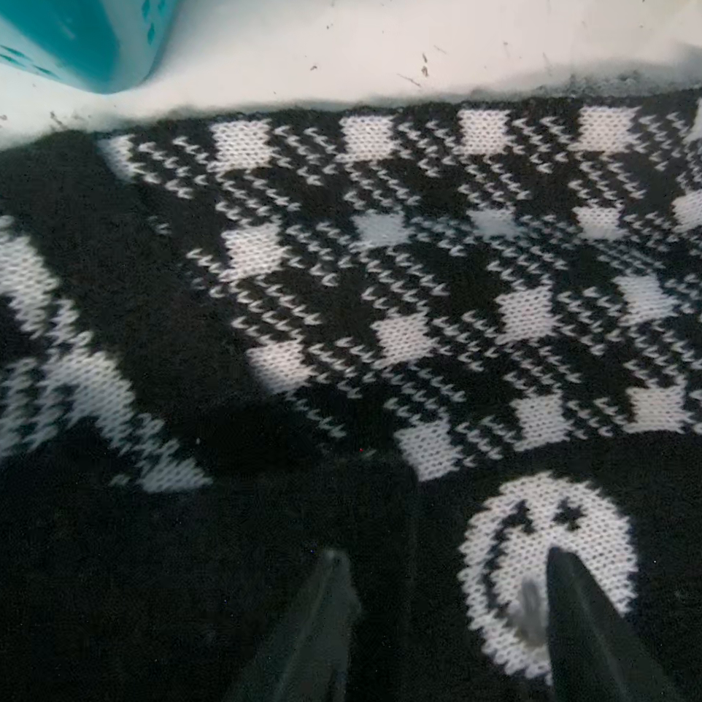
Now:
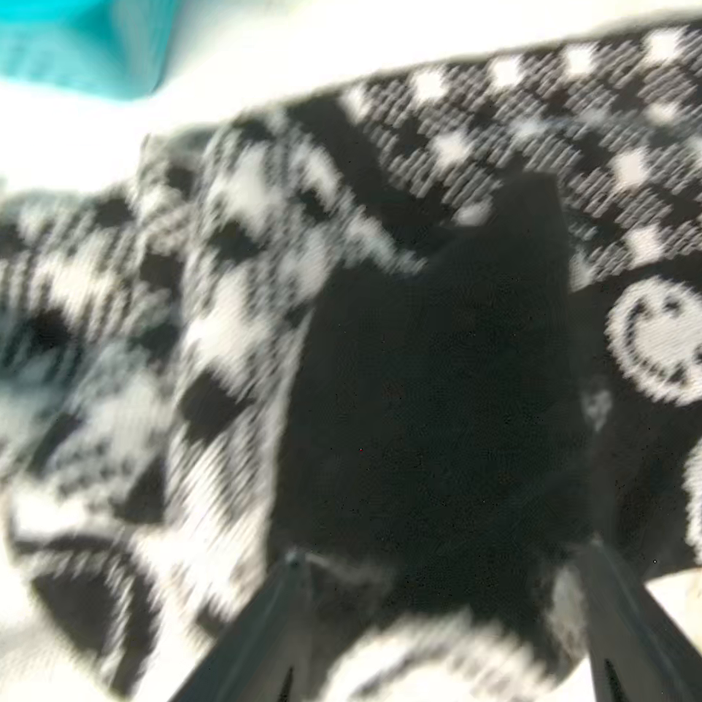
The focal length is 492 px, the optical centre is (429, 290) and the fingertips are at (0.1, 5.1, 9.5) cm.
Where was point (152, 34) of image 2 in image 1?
[147, 3]
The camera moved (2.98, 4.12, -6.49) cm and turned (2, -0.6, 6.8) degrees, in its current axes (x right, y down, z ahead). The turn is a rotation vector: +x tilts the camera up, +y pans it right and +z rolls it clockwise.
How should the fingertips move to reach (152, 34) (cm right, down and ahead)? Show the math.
In image 1: (147, 3)
Lens distortion: small, but non-square pixels can throw off triangulation
Depth ~ 22.9 cm
Right of the camera ~ -12.9 cm
Down from the camera ~ -11.1 cm
From the fingertips = (right, down, depth) - fingertips = (-12.9, -11.1, 22.9) - (0.1, 5.1, 9.5) = (-13.0, -16.2, 13.4) cm
Would closing now pinch that exact spot? no
